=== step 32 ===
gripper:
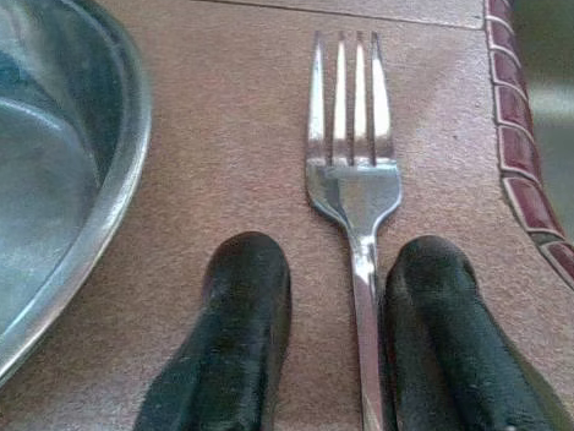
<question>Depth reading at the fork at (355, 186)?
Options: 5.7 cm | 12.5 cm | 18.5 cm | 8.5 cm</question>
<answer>12.5 cm</answer>
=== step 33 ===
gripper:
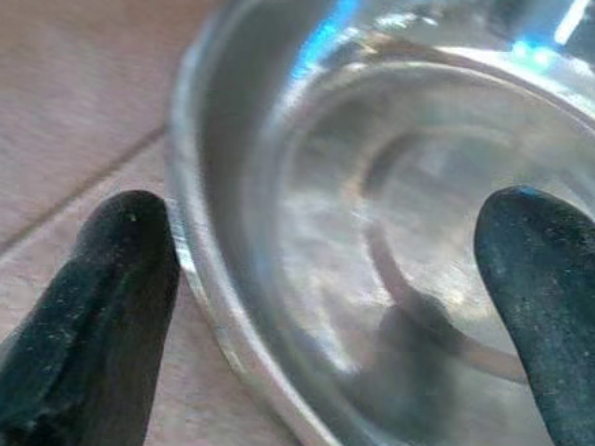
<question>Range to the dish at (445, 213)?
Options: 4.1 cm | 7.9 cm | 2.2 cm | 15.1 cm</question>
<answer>15.1 cm</answer>
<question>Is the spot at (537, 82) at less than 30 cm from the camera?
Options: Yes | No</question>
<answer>Yes</answer>
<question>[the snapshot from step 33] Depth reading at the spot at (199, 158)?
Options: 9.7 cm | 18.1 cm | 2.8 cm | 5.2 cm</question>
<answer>9.7 cm</answer>
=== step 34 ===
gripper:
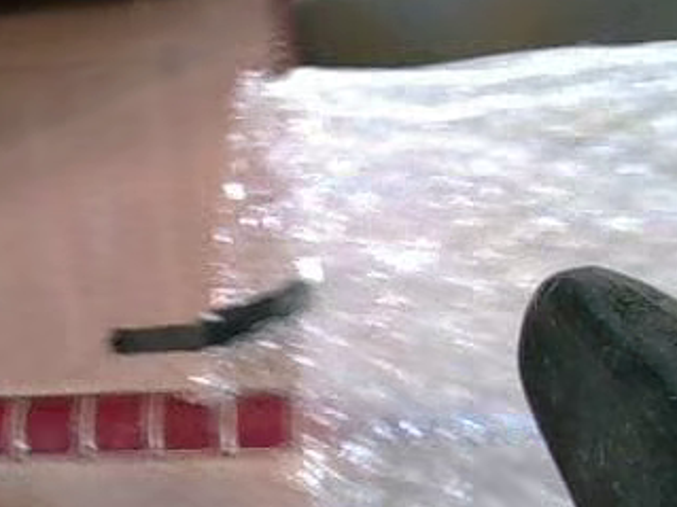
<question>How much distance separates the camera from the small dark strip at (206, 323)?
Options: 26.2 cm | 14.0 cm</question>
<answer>26.2 cm</answer>
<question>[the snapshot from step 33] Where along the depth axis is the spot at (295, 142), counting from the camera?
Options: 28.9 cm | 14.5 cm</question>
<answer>14.5 cm</answer>
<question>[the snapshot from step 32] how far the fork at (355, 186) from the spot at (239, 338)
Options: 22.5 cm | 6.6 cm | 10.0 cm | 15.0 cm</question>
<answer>6.6 cm</answer>
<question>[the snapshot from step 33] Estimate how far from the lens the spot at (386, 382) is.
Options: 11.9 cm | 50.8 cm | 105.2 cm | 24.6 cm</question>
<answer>11.9 cm</answer>
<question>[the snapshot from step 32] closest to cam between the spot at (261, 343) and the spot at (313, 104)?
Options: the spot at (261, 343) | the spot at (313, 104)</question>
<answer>the spot at (261, 343)</answer>
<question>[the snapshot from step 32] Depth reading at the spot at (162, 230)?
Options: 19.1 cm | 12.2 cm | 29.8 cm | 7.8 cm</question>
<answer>12.2 cm</answer>
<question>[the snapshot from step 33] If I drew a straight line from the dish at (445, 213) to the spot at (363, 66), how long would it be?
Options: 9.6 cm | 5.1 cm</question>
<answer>5.1 cm</answer>
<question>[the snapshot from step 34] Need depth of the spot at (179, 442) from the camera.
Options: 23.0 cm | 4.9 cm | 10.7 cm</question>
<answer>23.0 cm</answer>
